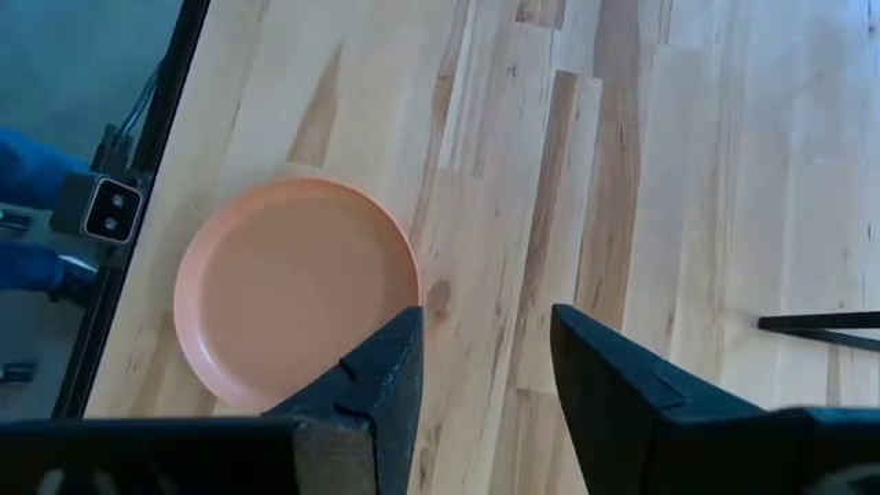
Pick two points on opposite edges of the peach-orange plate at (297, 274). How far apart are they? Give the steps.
True span ≈ 18.6 cm
Edge pixels: (185, 354), (383, 210)
Span in the image = √((383 − 185)² + (354 − 210)²) = 245 px
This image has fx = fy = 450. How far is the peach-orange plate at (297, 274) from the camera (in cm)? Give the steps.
Distance = focal length × true span ÷ span in the image = 450 × 18.6 ÷ 245 = 34.2 cm
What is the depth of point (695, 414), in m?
0.06
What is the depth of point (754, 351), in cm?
37.2
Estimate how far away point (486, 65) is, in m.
0.40
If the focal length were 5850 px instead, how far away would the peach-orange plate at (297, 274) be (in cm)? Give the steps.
Distance = focal length × true span ÷ span in the image = 5850 × 18.6 ÷ 245 = 444.1 cm
